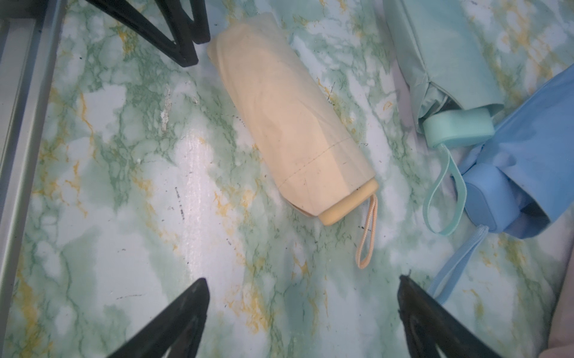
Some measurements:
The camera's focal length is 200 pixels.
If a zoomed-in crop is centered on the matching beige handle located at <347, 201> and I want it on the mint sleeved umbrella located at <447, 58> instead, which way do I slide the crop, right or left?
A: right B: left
A
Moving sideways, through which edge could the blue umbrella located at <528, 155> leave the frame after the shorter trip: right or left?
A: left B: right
B
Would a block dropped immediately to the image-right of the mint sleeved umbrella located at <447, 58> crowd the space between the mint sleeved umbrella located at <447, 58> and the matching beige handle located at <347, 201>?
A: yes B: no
B
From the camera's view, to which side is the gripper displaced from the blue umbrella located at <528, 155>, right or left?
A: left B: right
A
